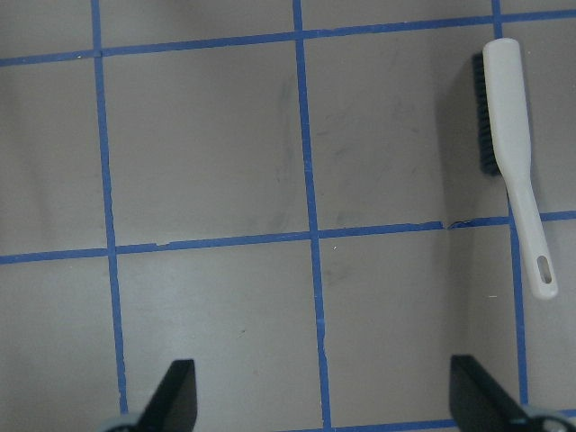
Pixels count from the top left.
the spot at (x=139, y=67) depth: 504 mm
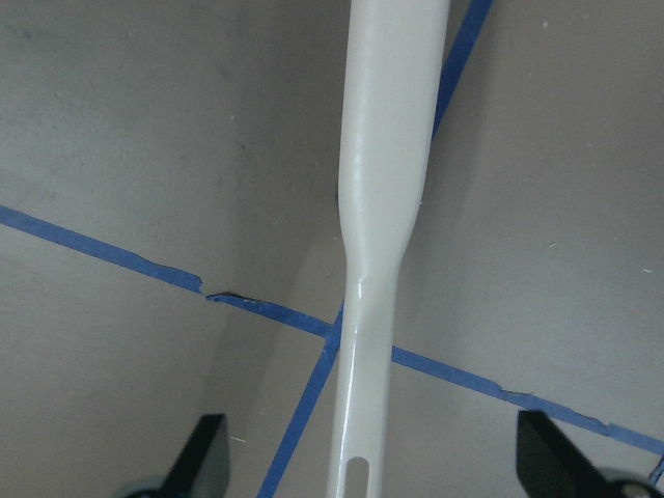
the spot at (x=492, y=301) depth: 283 mm
